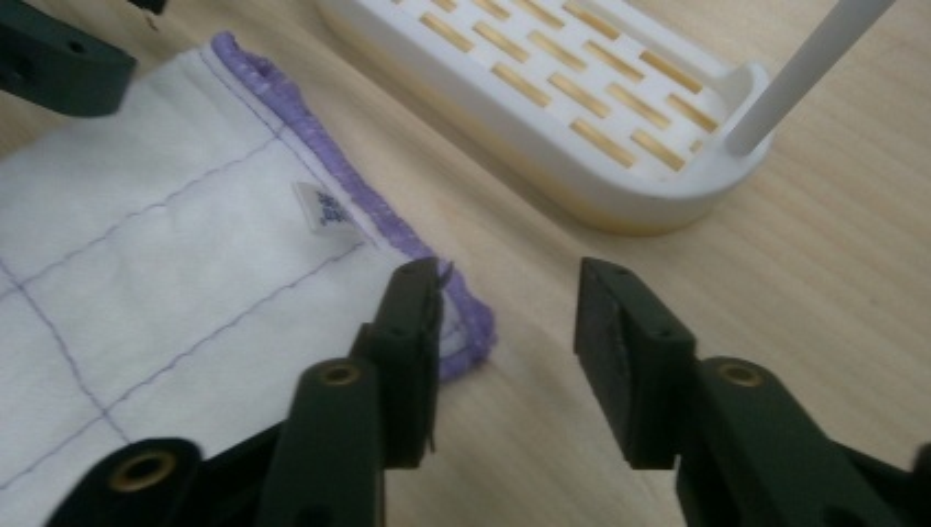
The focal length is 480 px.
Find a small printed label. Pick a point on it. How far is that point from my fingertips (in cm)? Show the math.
Where the fingertips would meet: pixel (501, 300), depth: about 11.2 cm
Small printed label: pixel (328, 216), depth: about 14.6 cm
Forward = object depth - fingertip depth = 14.6 - 11.2 = 3.4 cm
Right of the fingertips: about -5.1 cm
Down from the fingertips: about -2.3 cm
Total distance = sqrt(forward^2 + right^2 + down^2) = sqrt(3.4^2 + (-5.1)^2 + (-2.3)^2) = 6.5 cm
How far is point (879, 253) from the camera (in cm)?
14.2
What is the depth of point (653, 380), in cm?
7.1
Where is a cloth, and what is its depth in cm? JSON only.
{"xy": [178, 290], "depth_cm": 13.9}
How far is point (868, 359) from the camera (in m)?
0.131
